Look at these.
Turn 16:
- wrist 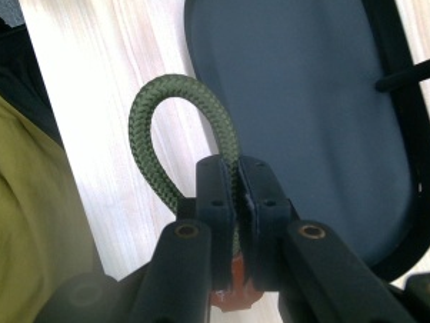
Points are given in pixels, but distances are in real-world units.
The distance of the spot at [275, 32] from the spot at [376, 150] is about 0.13 m.
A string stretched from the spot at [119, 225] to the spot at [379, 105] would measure 0.25 m.
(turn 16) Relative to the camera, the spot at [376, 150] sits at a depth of 0.26 m.
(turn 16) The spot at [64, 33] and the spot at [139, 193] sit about 0.15 m from each other.
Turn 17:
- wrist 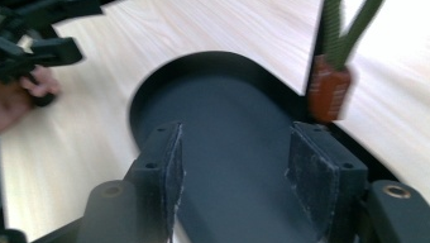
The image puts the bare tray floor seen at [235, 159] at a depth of 0.26 m.
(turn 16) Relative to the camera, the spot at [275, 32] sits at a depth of 0.26 m.
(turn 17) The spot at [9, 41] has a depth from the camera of 0.25 m.
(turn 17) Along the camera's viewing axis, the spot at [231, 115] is 0.29 m out.
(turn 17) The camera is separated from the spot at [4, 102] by 0.30 m.
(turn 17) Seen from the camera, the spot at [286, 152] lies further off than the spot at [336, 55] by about 0.07 m.
